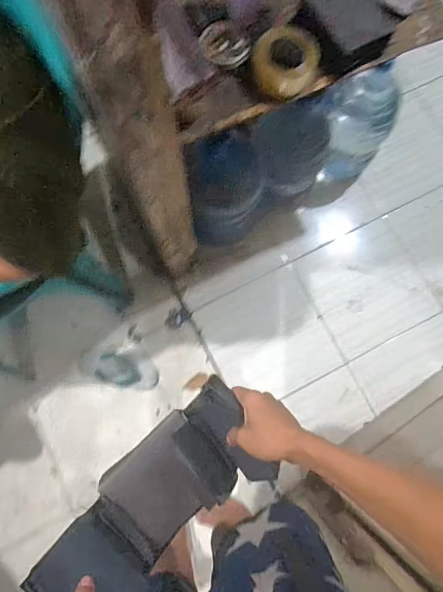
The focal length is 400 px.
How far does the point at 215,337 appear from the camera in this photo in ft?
4.452

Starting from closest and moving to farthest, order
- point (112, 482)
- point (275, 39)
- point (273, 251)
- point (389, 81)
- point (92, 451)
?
1. point (112, 482)
2. point (275, 39)
3. point (389, 81)
4. point (92, 451)
5. point (273, 251)

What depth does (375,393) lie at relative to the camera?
1.323m

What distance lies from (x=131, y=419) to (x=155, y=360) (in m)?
0.206

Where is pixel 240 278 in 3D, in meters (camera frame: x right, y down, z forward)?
(0.066, -0.059, 1.369)

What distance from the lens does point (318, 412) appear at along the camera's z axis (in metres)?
1.323

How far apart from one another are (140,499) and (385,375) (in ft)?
3.282

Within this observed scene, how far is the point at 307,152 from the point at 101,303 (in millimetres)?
857

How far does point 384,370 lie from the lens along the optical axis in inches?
52.82

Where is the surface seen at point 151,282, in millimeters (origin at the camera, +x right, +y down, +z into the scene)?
(-245, -47, 1382)

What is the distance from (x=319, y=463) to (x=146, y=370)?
0.981 m

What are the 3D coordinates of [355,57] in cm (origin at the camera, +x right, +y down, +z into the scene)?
(28.6, -50.9, 84.4)

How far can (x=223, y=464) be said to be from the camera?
1.932 ft

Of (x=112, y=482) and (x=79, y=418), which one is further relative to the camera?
(x=79, y=418)

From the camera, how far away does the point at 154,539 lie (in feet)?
1.922

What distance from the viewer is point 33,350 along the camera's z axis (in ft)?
4.361

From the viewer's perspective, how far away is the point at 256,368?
1328 millimetres

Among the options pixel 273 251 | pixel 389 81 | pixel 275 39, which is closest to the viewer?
pixel 275 39

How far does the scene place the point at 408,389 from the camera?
52.21 inches

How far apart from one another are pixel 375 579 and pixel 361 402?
2.321 feet

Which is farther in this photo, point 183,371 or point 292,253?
point 292,253

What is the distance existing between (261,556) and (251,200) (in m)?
1.009

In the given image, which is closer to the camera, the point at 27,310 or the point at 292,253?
the point at 27,310
